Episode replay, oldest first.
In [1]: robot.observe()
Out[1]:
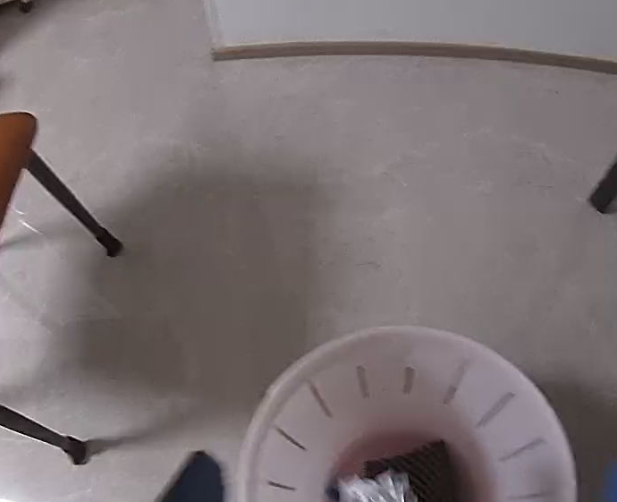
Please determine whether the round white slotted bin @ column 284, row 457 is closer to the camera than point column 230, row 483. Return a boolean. true
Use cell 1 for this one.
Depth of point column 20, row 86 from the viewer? approx. 1478 mm
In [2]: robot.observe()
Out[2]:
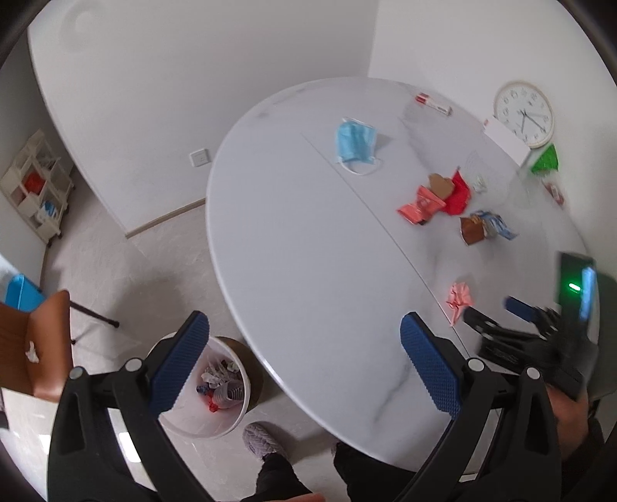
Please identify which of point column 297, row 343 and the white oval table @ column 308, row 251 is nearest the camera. point column 297, row 343
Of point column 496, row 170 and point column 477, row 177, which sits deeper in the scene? point column 496, row 170
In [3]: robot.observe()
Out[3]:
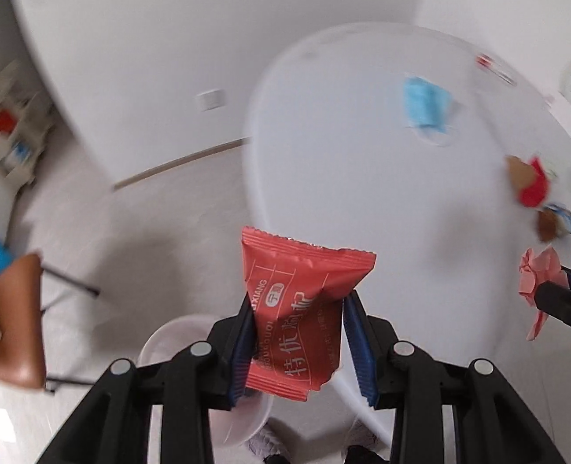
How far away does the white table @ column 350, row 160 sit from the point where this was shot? approx. 324 mm
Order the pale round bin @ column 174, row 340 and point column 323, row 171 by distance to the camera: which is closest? point column 323, row 171
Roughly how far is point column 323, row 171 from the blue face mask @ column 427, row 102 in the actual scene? approx. 222 mm
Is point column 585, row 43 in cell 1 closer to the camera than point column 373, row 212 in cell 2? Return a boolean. false
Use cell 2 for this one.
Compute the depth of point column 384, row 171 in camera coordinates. approx. 417 mm
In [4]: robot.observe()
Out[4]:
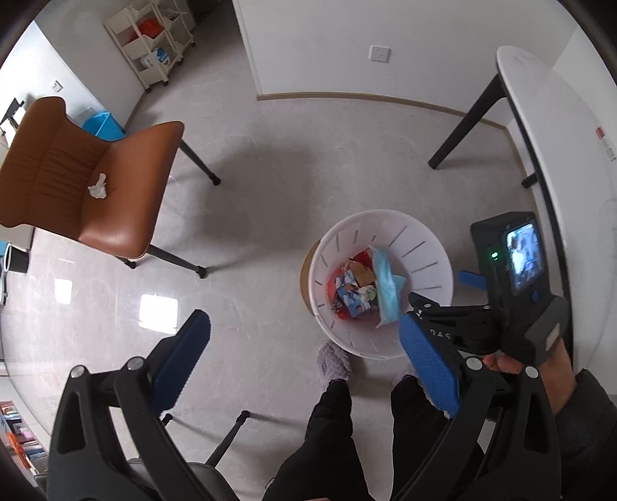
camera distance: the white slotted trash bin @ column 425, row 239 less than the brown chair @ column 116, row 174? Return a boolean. true
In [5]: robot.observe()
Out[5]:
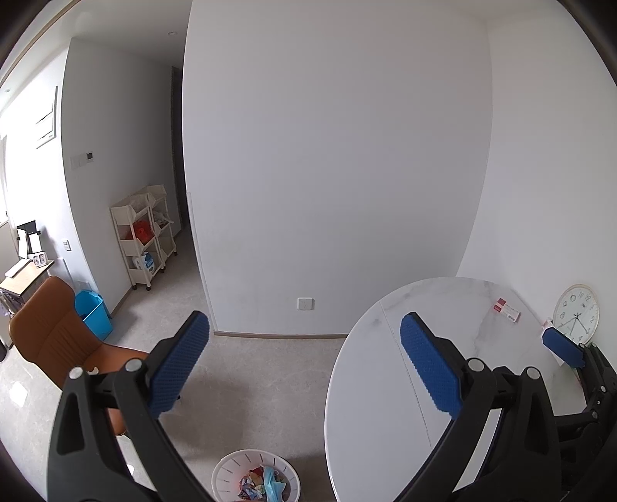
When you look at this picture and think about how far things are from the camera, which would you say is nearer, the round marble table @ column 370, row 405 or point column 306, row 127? the round marble table @ column 370, row 405
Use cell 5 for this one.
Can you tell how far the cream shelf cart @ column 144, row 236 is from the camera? approx. 1808 mm
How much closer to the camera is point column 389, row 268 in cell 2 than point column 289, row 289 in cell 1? 740 mm
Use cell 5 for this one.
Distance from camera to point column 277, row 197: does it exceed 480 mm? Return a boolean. true
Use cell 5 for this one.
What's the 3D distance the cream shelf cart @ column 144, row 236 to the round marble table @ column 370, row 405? approx. 2154 mm
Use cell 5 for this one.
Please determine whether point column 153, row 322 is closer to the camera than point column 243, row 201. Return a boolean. false
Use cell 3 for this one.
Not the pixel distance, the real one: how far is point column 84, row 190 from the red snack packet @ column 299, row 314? approx. 1699 mm
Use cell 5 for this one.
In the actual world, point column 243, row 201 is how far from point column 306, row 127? approx. 461 mm
